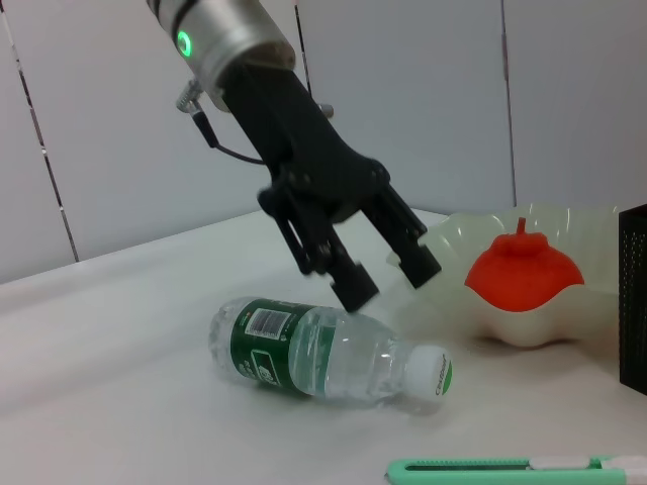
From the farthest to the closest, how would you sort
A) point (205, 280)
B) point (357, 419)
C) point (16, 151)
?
1. point (16, 151)
2. point (205, 280)
3. point (357, 419)

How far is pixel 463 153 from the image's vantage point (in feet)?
2.47

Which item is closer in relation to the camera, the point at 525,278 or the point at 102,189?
the point at 525,278

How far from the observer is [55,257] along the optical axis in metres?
0.89

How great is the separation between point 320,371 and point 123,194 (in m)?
0.63

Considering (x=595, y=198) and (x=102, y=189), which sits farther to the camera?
(x=102, y=189)

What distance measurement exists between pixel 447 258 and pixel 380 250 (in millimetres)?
167

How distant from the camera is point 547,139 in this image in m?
0.64

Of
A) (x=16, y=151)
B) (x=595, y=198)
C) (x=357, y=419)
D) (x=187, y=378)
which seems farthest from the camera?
(x=16, y=151)

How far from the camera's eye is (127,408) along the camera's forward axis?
45.6 centimetres

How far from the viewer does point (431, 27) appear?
2.426 ft

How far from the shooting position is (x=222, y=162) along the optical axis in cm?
97.7

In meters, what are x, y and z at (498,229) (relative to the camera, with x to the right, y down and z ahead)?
(0.156, -0.013, 0.568)

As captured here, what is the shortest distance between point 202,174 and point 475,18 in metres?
0.48

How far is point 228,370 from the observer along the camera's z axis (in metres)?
0.46

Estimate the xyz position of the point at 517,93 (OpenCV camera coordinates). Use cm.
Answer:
(19.8, -16.0, 65.4)

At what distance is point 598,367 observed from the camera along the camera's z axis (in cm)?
40.4

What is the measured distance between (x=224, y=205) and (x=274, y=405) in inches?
24.12

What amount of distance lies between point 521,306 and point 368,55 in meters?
0.54

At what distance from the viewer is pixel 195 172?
3.153ft

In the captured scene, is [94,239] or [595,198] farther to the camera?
[94,239]

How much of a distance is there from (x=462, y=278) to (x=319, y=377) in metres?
0.21

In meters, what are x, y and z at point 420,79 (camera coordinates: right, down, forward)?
(0.114, -0.210, 0.783)
